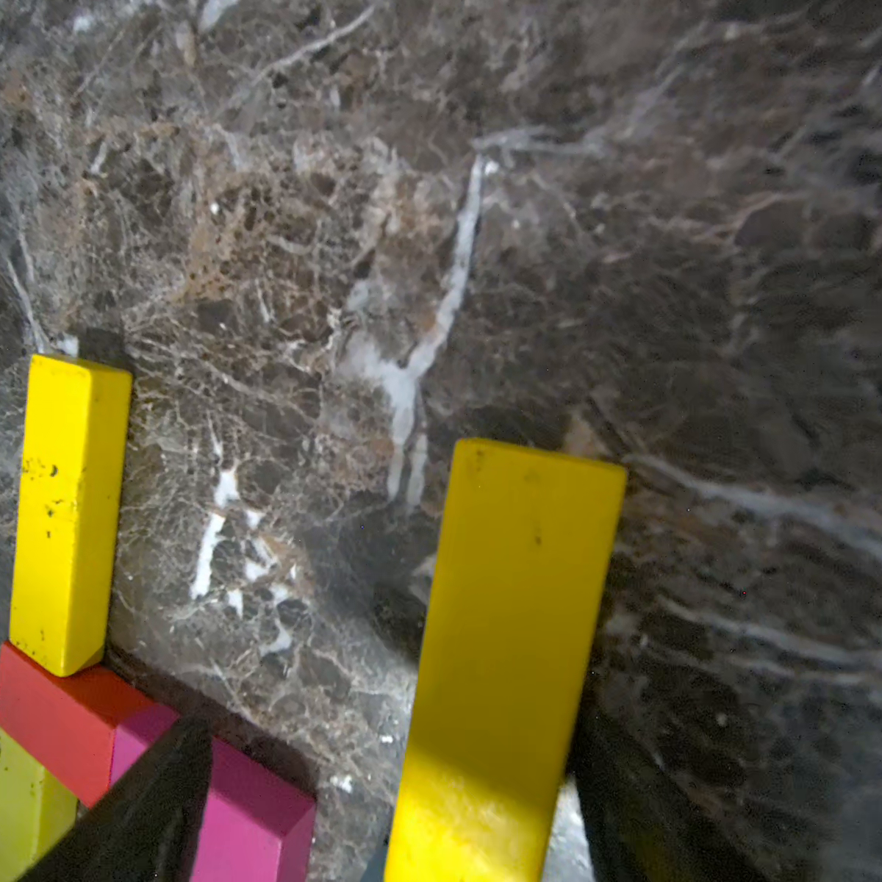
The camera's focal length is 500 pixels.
Query: Work out how much the end effector should move sideways and vertically to point at the yellow bar at (x=534, y=506). A rough figure will do. Spell it out.
Result: Right by three centimetres, up by four centimetres.
Query: Is the orange block at (x=64, y=714) leftward or rightward of the gripper?
Result: Left.
Query: How far forward must the end effector still travel before its fingertips draw level with the yellow bar at (x=534, y=506)? A rough figure will do. Spell it out.
Result: One centimetre.
